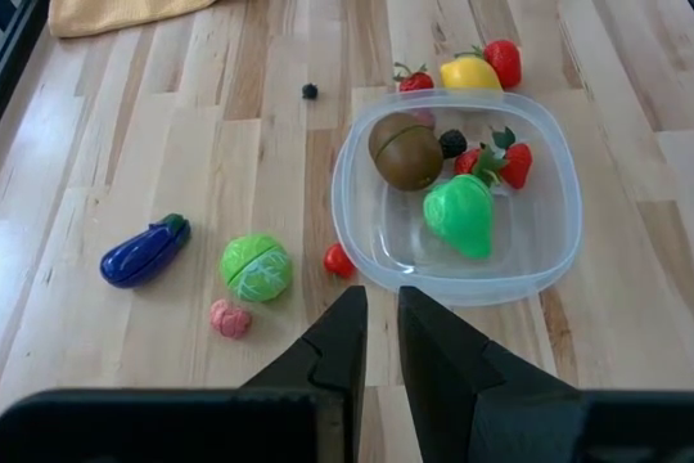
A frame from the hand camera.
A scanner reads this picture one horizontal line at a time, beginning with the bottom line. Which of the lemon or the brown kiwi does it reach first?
the brown kiwi
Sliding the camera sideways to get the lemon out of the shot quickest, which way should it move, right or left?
left
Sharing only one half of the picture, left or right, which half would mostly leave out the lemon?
left
